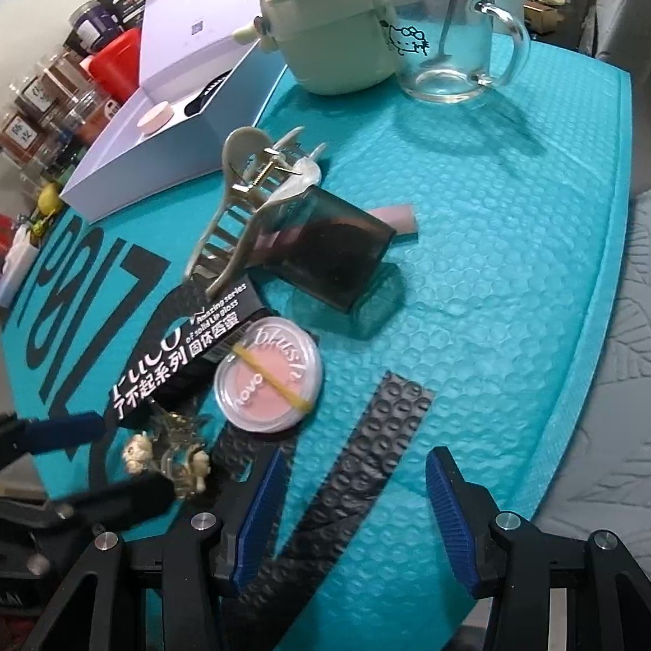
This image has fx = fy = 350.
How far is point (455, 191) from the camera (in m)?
0.172
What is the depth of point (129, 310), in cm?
21.6
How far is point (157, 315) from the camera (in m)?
0.204
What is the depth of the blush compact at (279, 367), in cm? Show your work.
Actual size ≈ 5.5 cm
Edges: (236, 426), (306, 332)
Size in the image = √((306 - 236)² + (426 - 332)²) = 117 px
Depth = focal length × actual size / size in the image = 350 × 5.5 / 117 = 16.5 cm
